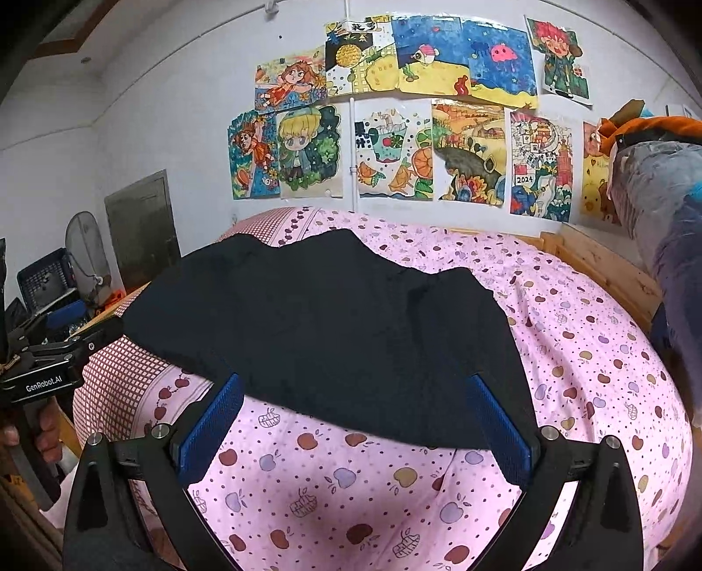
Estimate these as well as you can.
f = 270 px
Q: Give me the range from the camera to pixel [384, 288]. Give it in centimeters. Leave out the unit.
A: 36.1
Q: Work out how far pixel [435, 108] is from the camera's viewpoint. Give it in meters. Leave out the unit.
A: 0.706
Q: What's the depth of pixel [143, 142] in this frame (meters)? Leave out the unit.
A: 1.043
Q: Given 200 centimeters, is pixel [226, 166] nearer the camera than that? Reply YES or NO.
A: YES
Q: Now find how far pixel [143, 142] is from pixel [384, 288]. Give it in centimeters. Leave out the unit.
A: 170.9
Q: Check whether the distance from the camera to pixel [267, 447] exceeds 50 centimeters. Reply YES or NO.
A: NO
